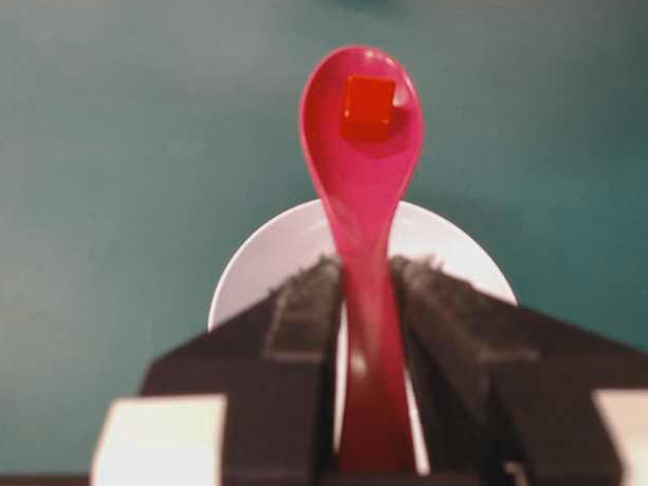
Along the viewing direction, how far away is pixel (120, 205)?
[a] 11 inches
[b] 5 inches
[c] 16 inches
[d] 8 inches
[c]
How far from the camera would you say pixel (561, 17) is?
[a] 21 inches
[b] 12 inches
[a]
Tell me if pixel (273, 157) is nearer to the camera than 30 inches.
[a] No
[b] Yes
[b]
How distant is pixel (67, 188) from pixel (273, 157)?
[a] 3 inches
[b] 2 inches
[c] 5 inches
[c]
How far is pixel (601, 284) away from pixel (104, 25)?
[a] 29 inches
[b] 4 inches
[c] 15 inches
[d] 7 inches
[c]
